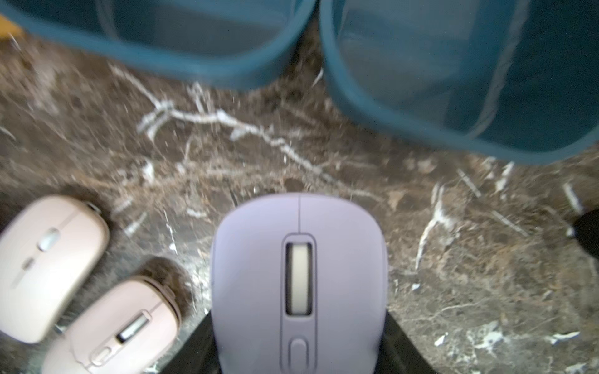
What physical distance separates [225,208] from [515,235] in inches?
9.77

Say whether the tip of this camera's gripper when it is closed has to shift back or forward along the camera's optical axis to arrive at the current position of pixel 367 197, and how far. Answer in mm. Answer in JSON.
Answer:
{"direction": "forward", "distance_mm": 78}

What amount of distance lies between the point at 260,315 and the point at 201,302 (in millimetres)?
143

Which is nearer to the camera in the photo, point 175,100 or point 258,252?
point 258,252

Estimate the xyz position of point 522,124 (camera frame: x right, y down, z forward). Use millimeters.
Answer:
(158, -40, 148)

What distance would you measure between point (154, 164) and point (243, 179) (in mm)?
69

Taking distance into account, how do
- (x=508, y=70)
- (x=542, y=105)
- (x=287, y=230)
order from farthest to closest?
(x=508, y=70) > (x=542, y=105) > (x=287, y=230)

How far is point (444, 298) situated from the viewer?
18.5 cm

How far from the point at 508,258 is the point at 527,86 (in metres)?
0.132

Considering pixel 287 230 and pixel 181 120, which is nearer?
pixel 287 230

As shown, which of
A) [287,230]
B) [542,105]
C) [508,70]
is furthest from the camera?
[508,70]

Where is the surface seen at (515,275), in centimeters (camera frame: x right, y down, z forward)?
(19.3, 7.5, 18.6)

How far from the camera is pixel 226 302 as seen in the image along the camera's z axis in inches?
2.51

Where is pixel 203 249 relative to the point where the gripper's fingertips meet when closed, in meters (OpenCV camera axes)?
(-0.077, -0.002, 0.076)

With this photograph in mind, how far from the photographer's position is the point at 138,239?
0.551 feet

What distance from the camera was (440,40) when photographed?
16.0 centimetres

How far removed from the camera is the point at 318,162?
16.9cm

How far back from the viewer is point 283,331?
0.061 meters

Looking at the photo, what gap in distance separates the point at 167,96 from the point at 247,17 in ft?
0.267

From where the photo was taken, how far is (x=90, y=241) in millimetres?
150

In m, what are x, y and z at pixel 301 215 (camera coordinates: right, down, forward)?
(0.001, 0.008, 0.064)

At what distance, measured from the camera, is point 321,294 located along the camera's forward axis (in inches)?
2.43

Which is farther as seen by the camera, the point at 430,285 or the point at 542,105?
the point at 430,285

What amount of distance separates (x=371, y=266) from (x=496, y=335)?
22.6 cm

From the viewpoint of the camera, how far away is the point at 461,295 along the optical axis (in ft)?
0.608

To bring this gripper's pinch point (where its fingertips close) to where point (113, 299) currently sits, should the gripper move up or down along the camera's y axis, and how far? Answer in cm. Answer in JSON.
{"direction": "down", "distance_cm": 2.4}

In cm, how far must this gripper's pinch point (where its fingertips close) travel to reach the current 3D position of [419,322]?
15.3
